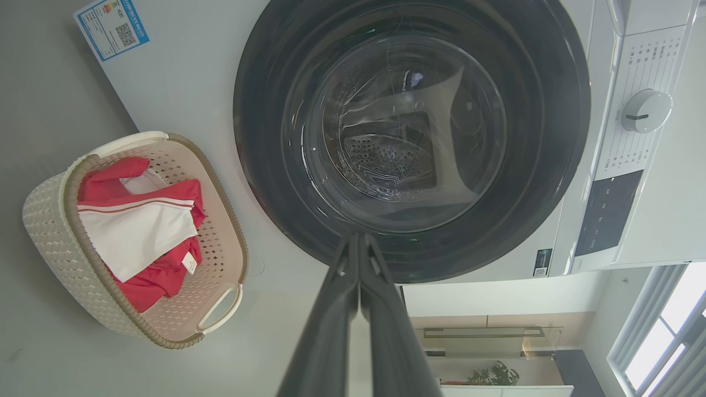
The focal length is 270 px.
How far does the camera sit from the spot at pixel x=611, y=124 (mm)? That's 383 millimetres.
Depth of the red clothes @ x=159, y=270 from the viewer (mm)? Roughly 331 millimetres from the viewpoint.
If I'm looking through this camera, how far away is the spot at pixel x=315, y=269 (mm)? Roughly 550 millimetres.
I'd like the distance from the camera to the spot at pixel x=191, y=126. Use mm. Approximately 417 millimetres.
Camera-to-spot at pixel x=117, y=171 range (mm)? Estimated at 316 millimetres.
